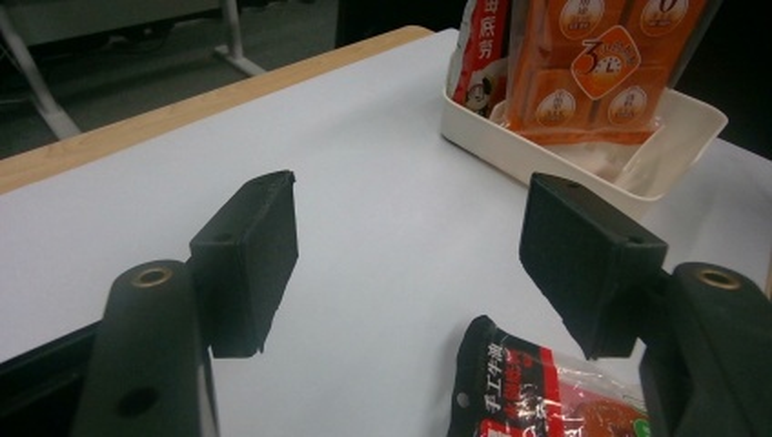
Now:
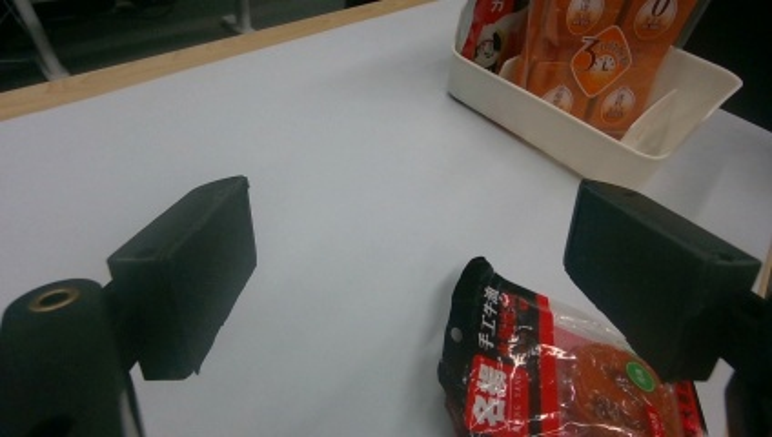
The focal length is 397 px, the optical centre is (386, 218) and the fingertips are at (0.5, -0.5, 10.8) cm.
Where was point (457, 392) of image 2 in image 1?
out of view
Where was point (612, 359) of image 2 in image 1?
[619, 417]
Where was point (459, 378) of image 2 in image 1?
out of view
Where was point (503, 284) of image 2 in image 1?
[506, 340]
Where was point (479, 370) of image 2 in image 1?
[488, 435]
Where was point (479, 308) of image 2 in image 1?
[484, 368]
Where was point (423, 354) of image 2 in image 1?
[432, 417]
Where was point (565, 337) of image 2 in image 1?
[570, 394]
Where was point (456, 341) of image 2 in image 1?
[463, 407]
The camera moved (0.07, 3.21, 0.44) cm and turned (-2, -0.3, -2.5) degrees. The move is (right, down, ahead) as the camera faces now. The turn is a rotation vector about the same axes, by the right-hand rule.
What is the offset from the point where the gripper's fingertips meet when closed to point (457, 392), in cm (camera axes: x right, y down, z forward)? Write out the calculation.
Same point in image 1: out of view, so can't triangulate
Estimated depth ≈ 20.4 cm
Right of the camera = (x - centre x) · depth / focal length = (457 - 386) · 20.4 / 397 = 3.6 cm
Down from the camera = (y - centre y) · depth / focal length = (392 - 218) · 20.4 / 397 = 8.9 cm
From the fingertips = (right, down, depth) - fingertips = (3.6, 8.9, 20.4) - (0.5, -0.5, 10.8) = (3.1, 9.4, 9.6) cm
If I closed now, would that point be between the fingertips? no
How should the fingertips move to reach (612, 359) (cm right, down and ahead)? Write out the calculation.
Same point in image 1: (619, 417)
Lens distortion: small
Corrected for the turn = (619, 417) rotated by (2, 0.3, 2.5) degrees = (609, 410)
Parallax in y = 410 - 359 = 51 px
Pixels from centre = 410 - 218 = 192 px
Depth = (focal length · move down - pixels from centre · move ahead) / parallax = (397 · 3.21 - 192 · 0.44) / 51 = (1274.37 - 84.48) / 51 = 1189.89 / 51 = 23.3 cm
Right of the camera ≈ 13.5 cm
Down from the camera ≈ 8.4 cm
From the fingertips = (right, down, depth) - fingertips = (13.5, 8.4, 23.3) - (0.5, -0.5, 10.8) = (13.0, 8.9, 12.5) cm
If I closed now, would that point be between the fingertips? no
